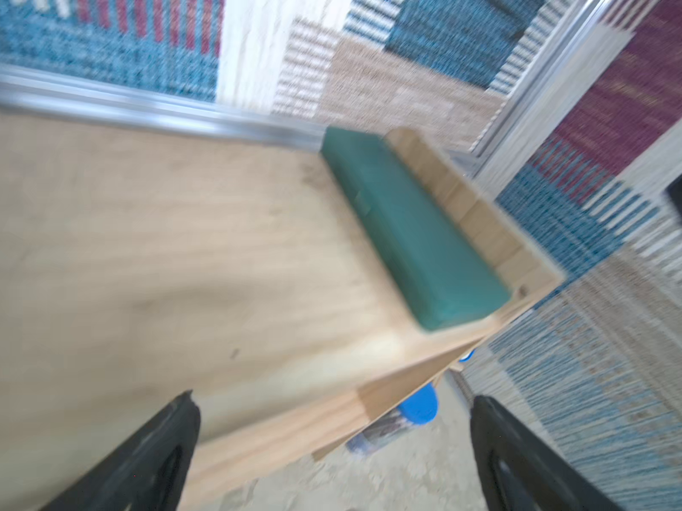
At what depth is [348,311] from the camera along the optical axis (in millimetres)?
152

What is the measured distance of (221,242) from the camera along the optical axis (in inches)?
5.88

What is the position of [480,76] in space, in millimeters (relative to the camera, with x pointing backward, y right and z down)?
(-486, 238, -289)

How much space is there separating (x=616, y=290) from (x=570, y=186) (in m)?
0.19

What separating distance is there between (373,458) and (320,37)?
0.63m

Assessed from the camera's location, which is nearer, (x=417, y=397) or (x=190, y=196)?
(x=190, y=196)

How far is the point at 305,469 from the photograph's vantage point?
475 millimetres

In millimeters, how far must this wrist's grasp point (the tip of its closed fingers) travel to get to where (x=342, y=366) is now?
34

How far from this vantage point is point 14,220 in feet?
0.39

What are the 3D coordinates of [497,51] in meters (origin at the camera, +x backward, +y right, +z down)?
(-0.465, 0.257, -0.313)

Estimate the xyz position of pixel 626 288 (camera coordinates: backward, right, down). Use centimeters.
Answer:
(-47.9, 47.0, 5.0)

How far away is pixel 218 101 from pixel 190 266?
0.29m

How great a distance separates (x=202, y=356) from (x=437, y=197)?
0.707 ft

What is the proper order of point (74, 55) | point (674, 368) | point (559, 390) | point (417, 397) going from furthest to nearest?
point (559, 390) > point (674, 368) > point (417, 397) > point (74, 55)

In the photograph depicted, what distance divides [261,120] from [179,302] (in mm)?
304

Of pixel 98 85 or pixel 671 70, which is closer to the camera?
pixel 98 85

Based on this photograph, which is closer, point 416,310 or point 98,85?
point 416,310

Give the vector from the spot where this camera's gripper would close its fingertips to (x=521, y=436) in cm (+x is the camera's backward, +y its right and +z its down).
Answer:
(2.2, 4.8, -0.5)

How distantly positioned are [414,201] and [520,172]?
524 millimetres

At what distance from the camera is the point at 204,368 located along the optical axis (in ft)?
0.35

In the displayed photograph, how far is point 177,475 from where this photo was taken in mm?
85

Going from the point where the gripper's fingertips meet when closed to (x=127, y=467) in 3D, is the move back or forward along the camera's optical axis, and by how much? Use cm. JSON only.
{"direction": "back", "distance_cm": 3.1}

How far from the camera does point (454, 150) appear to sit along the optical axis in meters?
0.58

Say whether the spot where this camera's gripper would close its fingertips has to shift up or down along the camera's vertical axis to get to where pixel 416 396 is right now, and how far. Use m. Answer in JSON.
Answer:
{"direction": "down", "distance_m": 0.135}

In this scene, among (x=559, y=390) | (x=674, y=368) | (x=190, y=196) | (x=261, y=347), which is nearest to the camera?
(x=261, y=347)

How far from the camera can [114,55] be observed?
27.1 cm

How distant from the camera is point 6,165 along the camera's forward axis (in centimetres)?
13.1
